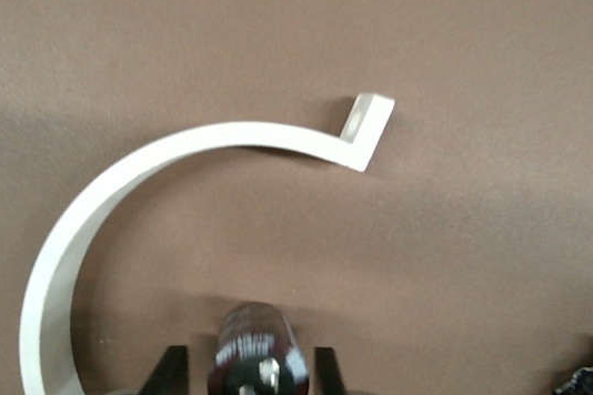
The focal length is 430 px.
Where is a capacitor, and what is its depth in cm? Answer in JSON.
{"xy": [257, 365], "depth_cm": 12.4}
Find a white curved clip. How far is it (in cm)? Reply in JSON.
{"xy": [124, 176], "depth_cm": 13.4}
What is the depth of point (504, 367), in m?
0.18
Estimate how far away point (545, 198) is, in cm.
16.8
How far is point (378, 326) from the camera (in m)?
0.17
